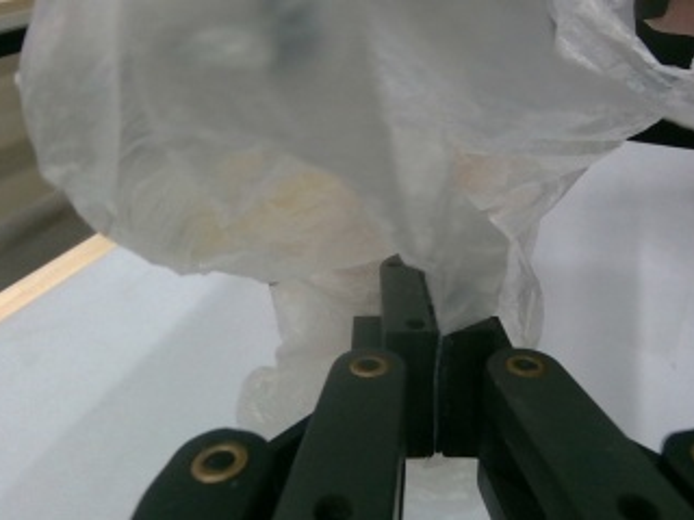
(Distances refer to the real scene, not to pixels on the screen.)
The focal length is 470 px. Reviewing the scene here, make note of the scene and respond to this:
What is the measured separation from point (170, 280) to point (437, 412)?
0.369m

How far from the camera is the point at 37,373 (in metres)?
0.343

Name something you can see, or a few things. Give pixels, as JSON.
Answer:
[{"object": "film", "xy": [408, 245]}]

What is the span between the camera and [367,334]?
3.56 inches

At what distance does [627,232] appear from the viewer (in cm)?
40.6

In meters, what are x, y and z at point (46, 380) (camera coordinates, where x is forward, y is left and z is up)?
(0.338, 0.208, -0.084)

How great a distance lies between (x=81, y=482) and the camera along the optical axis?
0.277 meters

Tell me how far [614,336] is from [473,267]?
27.3 cm

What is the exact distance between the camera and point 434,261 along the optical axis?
10.6 cm

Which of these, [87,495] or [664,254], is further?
[664,254]

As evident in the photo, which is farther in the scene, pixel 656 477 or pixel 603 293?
pixel 603 293

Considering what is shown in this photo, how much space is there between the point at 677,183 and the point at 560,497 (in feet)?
1.745

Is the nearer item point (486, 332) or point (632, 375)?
point (486, 332)

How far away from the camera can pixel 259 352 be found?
340 mm

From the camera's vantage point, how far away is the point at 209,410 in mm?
306

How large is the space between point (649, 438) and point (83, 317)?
408 millimetres

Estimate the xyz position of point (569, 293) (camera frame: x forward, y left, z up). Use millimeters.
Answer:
(355, -173, -26)

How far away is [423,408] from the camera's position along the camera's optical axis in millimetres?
78
